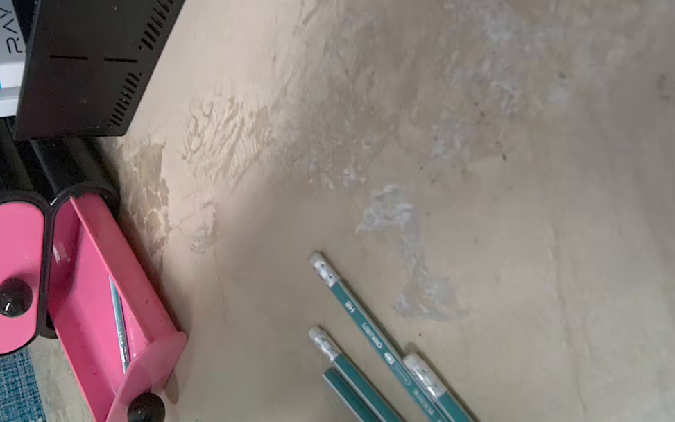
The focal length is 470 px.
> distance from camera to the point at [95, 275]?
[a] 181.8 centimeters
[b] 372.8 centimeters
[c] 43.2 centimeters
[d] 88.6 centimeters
[c] 43.2 centimeters
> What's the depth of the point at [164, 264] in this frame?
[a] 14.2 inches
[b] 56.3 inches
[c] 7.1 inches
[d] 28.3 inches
[a] 14.2 inches
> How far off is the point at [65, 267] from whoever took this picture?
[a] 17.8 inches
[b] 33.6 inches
[a] 17.8 inches
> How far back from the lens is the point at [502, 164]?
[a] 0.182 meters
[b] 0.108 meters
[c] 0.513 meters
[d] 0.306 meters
[a] 0.182 meters
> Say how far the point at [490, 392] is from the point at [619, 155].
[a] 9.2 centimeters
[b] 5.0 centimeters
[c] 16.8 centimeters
[a] 9.2 centimeters
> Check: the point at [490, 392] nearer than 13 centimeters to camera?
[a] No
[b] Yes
[a] No
